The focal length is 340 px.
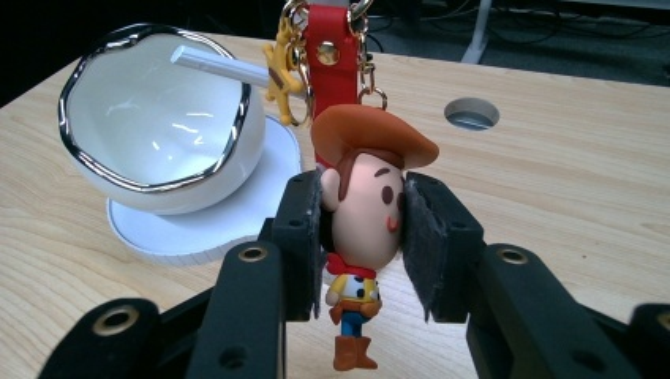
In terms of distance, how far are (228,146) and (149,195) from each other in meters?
0.057

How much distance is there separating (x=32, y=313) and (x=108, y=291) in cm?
5.3

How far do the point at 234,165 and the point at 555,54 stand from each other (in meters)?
1.654

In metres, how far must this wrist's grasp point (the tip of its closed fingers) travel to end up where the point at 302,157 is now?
0.204

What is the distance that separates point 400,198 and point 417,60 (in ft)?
1.118

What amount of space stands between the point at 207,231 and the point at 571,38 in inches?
71.31

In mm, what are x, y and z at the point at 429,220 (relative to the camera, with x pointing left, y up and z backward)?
(-22, -7, -82)

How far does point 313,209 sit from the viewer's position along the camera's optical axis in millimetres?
84

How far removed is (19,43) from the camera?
34.69 inches

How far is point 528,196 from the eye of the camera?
25.9cm

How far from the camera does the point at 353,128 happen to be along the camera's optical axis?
9.7 cm

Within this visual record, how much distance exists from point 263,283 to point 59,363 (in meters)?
0.030

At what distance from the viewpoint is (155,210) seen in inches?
9.21

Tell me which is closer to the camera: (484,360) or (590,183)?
(484,360)

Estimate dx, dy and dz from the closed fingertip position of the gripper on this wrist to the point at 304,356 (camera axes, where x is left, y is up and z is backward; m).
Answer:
(0.027, -0.094, -0.093)

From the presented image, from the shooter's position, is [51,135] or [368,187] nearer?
[368,187]

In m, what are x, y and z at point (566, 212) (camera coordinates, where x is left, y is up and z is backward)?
(-0.168, -0.017, -0.247)

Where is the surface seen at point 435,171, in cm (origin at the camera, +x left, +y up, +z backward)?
(-8.3, 1.5, -28.4)

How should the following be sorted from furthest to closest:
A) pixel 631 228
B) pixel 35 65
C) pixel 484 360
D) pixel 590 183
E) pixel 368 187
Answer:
1. pixel 35 65
2. pixel 590 183
3. pixel 631 228
4. pixel 368 187
5. pixel 484 360

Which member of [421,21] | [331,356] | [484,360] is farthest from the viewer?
[421,21]

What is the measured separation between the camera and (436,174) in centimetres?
28.2

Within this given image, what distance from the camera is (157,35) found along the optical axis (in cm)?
23.0

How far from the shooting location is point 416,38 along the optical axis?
1.632 meters

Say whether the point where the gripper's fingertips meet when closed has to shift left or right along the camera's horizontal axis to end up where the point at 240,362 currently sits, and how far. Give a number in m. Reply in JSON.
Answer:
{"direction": "left", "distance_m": 0.022}

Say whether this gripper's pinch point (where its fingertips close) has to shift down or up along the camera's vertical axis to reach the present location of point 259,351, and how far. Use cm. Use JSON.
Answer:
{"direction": "down", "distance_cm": 1.6}

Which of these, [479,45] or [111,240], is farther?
[479,45]

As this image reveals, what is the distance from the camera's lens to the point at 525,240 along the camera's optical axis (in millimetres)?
236
